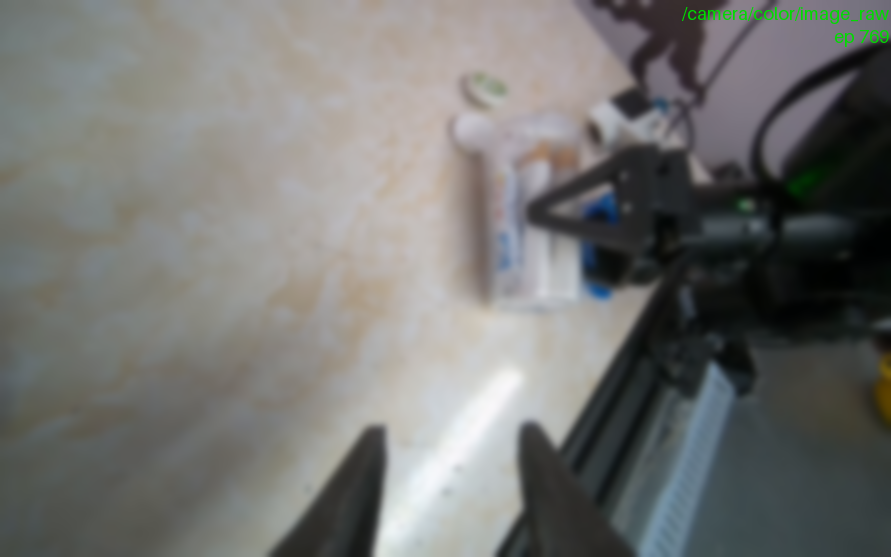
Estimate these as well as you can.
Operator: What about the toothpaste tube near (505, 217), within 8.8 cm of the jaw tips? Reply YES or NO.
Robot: NO
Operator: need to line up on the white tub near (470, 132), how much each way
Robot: Right by 2.3 cm; up by 6.0 cm
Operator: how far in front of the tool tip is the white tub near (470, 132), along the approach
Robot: 27.4 cm
